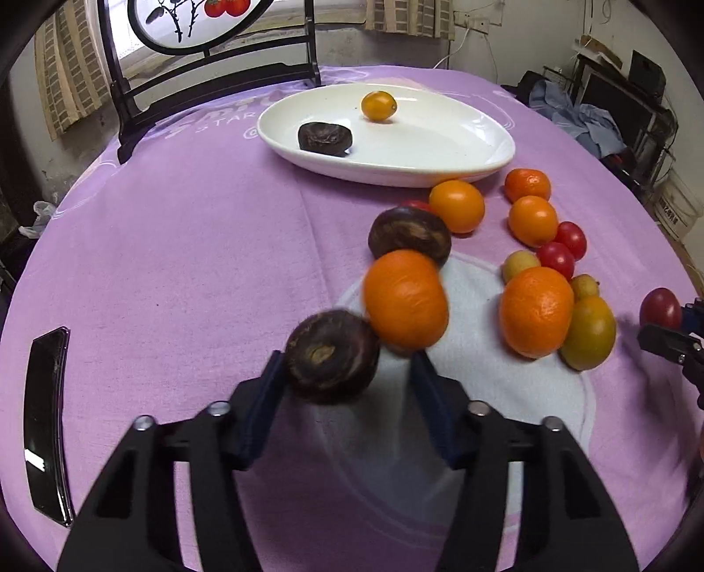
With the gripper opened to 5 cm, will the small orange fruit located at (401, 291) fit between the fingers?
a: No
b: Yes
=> b
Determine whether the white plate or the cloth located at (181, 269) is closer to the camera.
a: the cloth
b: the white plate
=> a
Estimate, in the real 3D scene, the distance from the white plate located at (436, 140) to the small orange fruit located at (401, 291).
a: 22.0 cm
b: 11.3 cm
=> a
